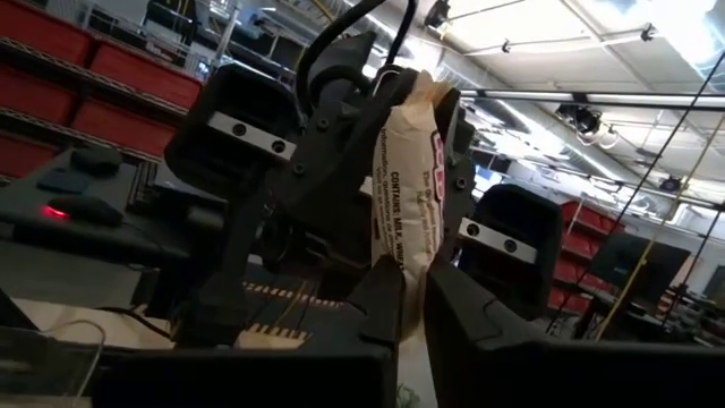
Determine whether the cream candy at column 421, row 101 or point column 443, row 34 is closer to the camera.
The cream candy at column 421, row 101
Is point column 433, row 87 at less than 0.07 m from the camera? Reply YES or NO.
NO
Along the viewing direction, how far away is point column 118, row 119?
2.26 m
How far does the camera sit from point column 65, row 124?
2.13 m
Estimate the camera's range to point column 113, row 163.
1.03 m
